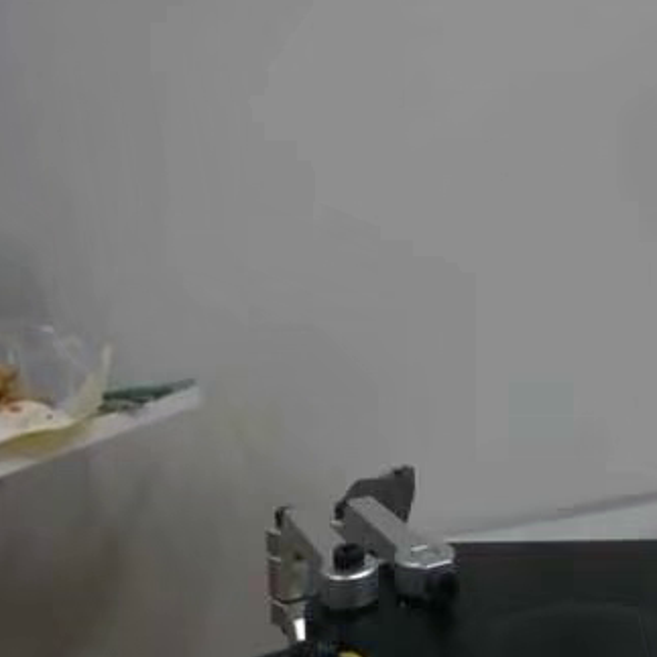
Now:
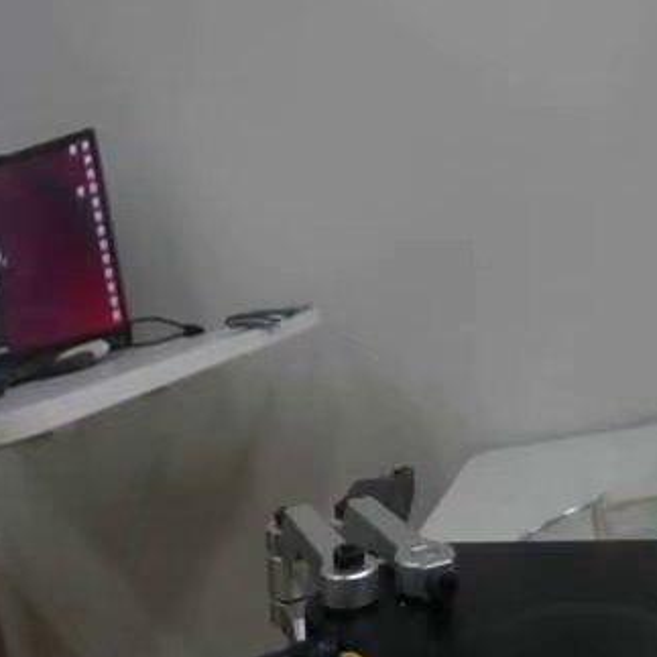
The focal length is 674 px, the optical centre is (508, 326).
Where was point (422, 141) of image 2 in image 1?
[326, 206]
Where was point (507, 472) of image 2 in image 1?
hidden
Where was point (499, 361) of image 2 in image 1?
[404, 444]
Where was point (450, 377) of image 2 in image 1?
[350, 462]
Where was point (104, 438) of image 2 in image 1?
out of view
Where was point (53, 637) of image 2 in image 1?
out of view
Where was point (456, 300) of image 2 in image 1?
[359, 377]
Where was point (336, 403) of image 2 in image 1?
[221, 490]
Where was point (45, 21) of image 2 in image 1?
out of view
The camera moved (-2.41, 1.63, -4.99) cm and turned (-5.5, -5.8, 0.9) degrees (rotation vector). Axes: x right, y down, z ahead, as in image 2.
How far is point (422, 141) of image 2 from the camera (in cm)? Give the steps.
Match in image 1: (326, 206)
Lens distortion: small
With the camera's turn undone = (326, 206) rotated by (5.5, 5.8, -0.9) degrees = (392, 144)
Parallax in x = 392 - 422 = -30 px
Pixels from centre = 392 - 508 = -116 px
Depth = (focal length · move right - pixels from centre · move ahead) / parallax = (674 · (-2.41) - (-116) · (-4.99)) / (-30) = (-1624.34 - 578.84) / (-30) = -2203.18 / (-30) = 73.4 cm
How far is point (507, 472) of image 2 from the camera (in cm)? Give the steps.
Match in image 1: hidden, so can't triangulate
Estimated depth ≈ 68.6 cm
